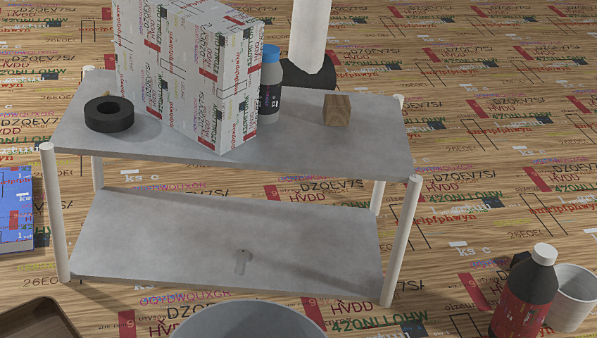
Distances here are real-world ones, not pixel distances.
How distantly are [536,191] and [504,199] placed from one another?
0.075 m

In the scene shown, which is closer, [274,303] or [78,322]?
[274,303]

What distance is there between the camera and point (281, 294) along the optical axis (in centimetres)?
100.5

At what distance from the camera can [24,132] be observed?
1.270 metres

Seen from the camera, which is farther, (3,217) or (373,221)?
(373,221)

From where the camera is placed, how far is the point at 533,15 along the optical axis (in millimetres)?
1993

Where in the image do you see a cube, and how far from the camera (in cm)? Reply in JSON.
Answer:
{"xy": [336, 110], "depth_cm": 94.4}

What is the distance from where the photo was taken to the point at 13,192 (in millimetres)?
1096

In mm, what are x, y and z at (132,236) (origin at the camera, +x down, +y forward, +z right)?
(103, 1062, -254)

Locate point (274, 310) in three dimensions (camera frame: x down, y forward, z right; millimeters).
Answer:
(173, 843, -30)

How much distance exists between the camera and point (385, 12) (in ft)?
6.244

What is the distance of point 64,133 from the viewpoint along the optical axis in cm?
88.2

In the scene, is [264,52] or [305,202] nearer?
[264,52]

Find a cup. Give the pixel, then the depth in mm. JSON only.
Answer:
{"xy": [569, 308], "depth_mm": 965}

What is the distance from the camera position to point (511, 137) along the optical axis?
143.1 centimetres

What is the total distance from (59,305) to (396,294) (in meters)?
0.476

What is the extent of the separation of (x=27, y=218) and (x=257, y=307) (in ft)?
1.399

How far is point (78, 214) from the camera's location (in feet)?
3.621

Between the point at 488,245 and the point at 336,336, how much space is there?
13.45 inches

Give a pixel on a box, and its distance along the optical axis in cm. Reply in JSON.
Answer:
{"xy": [191, 67], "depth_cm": 84.0}
